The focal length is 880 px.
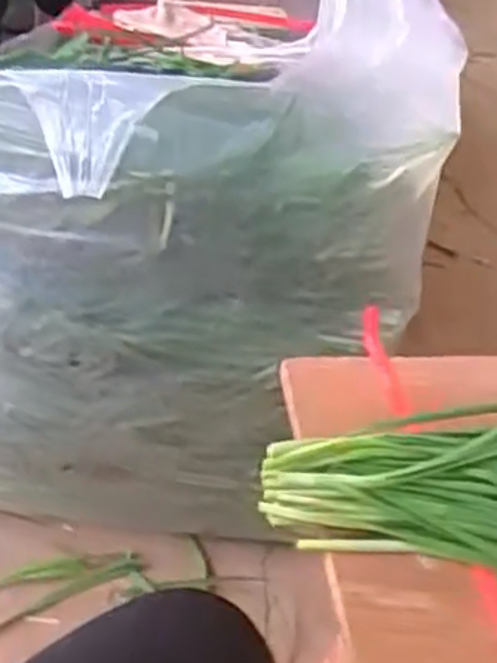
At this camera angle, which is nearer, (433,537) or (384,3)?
(433,537)

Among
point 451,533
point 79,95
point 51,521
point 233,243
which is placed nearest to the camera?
point 451,533

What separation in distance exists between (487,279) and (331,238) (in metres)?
0.787

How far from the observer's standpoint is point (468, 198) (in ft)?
5.672

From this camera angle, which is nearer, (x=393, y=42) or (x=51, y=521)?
(x=393, y=42)

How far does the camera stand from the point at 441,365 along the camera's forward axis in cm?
73.7

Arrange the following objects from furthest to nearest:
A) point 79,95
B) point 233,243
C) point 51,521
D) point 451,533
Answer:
point 51,521, point 233,243, point 79,95, point 451,533

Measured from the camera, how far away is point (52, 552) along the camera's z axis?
3.331ft

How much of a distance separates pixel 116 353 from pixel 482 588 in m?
0.411

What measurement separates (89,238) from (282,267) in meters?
0.182

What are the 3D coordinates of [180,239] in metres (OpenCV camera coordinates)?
(-0.061, -0.082, 0.788)

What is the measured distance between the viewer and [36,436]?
88.0 cm

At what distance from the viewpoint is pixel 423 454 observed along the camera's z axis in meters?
0.600

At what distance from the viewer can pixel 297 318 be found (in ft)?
2.831

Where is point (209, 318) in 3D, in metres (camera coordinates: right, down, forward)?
(-0.037, -0.013, 0.844)

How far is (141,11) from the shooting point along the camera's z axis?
1.096 meters

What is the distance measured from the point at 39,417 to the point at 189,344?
0.554ft

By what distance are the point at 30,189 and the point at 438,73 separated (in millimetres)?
394

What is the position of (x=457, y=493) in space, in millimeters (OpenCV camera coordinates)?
(134, 104, 585)

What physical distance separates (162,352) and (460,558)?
0.373 m

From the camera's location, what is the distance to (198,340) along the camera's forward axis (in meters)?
0.853

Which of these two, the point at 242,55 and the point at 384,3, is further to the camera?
the point at 242,55

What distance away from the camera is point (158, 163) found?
2.470 ft
